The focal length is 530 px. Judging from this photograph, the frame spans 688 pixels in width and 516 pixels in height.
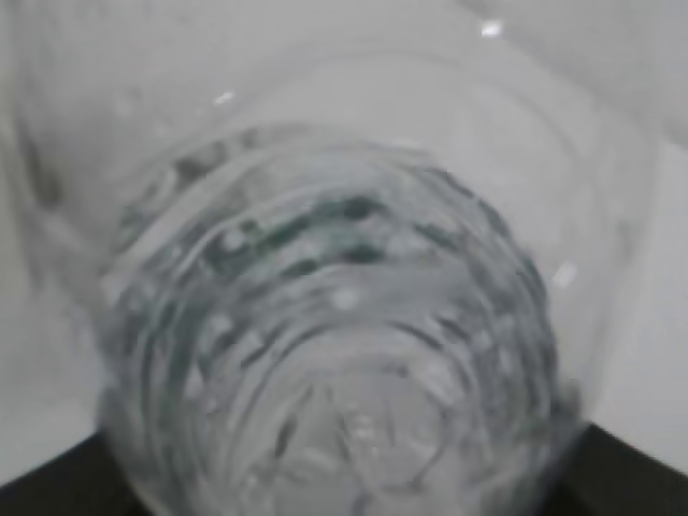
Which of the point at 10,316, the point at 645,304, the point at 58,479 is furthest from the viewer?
the point at 645,304

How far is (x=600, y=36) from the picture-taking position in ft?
1.290

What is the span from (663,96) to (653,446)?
0.263 metres

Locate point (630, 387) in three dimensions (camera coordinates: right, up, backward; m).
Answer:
(0.141, -0.074, -0.264)

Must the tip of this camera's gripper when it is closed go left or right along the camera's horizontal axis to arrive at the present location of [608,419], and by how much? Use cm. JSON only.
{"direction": "right", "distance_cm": 12.5}

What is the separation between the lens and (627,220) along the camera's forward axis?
0.336 metres

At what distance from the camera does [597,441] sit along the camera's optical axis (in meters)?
0.074

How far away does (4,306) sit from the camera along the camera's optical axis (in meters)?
0.218

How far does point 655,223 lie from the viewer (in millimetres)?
344

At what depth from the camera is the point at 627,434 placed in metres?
0.249

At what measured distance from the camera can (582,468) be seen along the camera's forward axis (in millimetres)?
68

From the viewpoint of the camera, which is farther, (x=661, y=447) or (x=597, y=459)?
(x=661, y=447)

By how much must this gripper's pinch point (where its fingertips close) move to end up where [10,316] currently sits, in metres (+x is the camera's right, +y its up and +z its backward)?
(-0.136, -0.006, -0.096)

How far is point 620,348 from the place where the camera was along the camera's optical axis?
0.277m

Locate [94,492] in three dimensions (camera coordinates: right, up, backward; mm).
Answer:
(-30, -30, -64)

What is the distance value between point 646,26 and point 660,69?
0.107ft

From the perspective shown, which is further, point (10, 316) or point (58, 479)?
point (10, 316)

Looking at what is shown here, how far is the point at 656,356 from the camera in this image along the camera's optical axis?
0.279 m

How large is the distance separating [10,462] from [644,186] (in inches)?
15.08

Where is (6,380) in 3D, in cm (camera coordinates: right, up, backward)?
(-13.0, -5.4, -20.3)

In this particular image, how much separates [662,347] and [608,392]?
5.0cm

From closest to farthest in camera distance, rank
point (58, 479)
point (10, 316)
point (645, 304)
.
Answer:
point (58, 479) < point (10, 316) < point (645, 304)

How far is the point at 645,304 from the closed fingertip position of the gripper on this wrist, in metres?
0.247

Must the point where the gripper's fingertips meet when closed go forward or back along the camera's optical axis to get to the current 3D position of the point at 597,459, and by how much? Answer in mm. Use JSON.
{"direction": "back", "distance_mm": 52}

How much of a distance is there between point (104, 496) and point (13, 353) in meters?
0.180

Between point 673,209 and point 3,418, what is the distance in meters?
0.391
